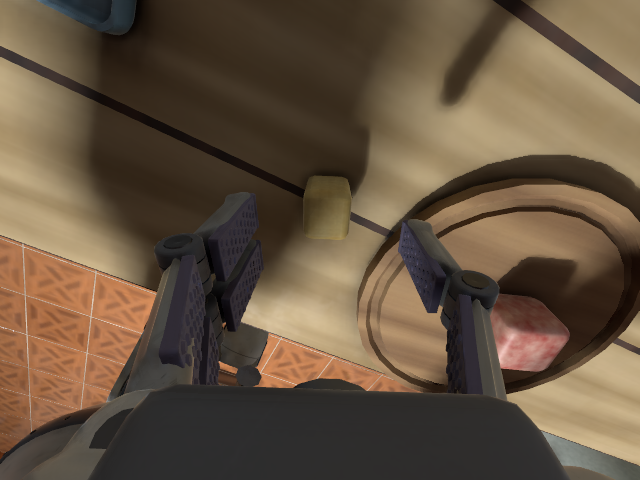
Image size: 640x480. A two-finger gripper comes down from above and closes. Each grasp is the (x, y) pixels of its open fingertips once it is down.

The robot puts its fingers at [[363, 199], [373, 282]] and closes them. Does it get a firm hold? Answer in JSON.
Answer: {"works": false, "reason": "finger_hits_object"}

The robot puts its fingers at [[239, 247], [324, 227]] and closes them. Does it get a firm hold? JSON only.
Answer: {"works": false, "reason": "finger_hits_object"}

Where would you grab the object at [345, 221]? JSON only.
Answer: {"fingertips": [[290, 198], [363, 200]]}

